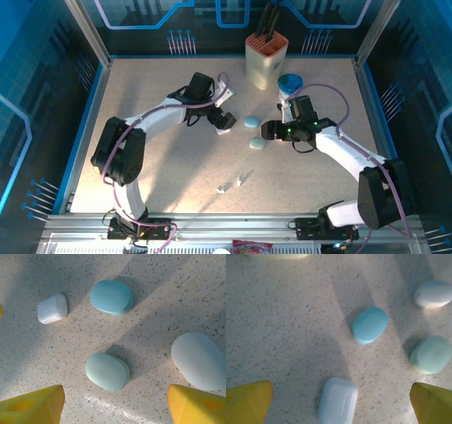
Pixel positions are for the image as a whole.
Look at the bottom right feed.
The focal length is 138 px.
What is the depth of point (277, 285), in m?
0.235
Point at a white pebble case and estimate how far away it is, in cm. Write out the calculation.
Location: (432, 293)
Opposite edges: (432, 281), (432, 307)
Apparent size = 307 - 281 = 26 px
Physical size: about 4.3 cm
Distance from the camera = focal length * physical size / apparent size = 138 * 4.3 / 26 = 22.8 cm
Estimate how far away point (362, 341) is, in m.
0.195
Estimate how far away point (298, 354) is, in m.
0.202
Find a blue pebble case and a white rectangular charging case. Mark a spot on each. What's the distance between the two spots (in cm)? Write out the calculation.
Blue pebble case: pixel (370, 325), depth: about 19.4 cm
White rectangular charging case: pixel (338, 400), depth: about 16.7 cm
Difference in the image plane: about 10.4 cm
Depth difference = 19.4 - 16.7 = 2.7 cm
Total distance = sqrt(difference in the image plane^2 + depth difference^2) = sqrt(10.4^2 + 2.7^2) = 10.7 cm
